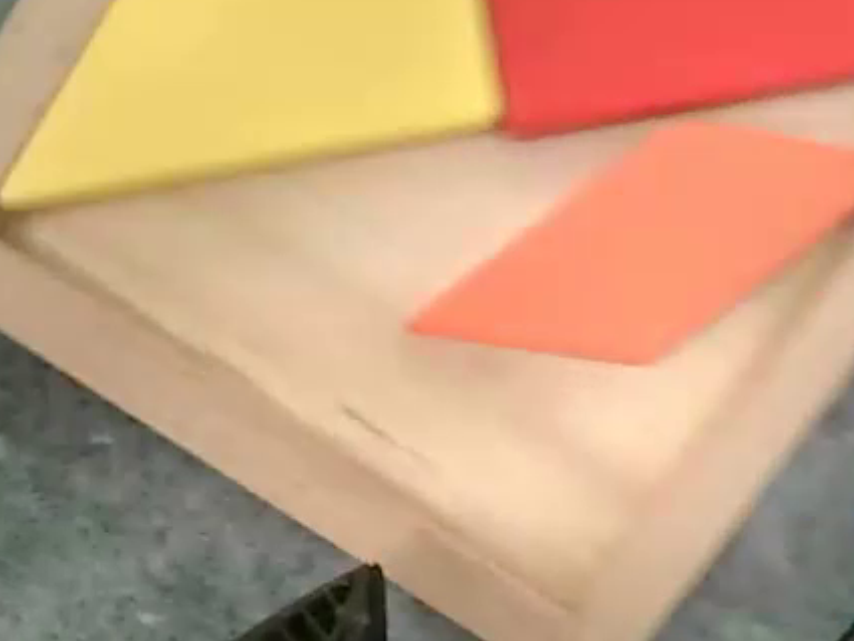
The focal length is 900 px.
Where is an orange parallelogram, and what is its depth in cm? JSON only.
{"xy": [662, 234], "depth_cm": 13.0}
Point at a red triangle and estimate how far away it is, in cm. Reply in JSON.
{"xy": [692, 31], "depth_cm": 12.2}
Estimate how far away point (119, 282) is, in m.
0.130
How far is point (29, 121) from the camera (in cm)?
11.9
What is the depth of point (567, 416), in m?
0.137
